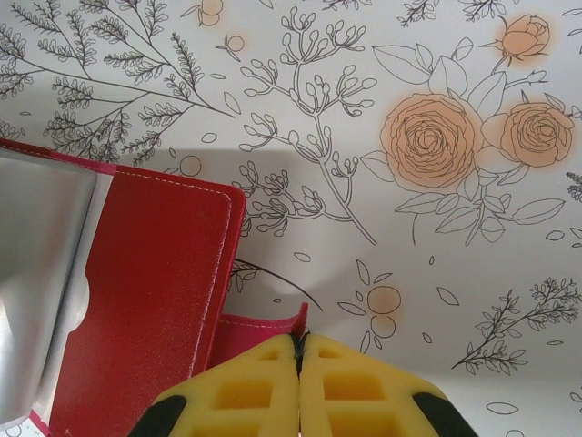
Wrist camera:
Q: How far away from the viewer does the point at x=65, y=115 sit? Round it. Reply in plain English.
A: The point at x=65, y=115 lies at roughly 15 cm from the camera.
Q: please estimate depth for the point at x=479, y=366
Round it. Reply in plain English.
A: The point at x=479, y=366 appears at a camera distance of 13 cm.
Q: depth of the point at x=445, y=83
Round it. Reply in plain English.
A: The point at x=445, y=83 lies at roughly 14 cm from the camera.
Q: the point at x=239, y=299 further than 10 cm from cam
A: yes
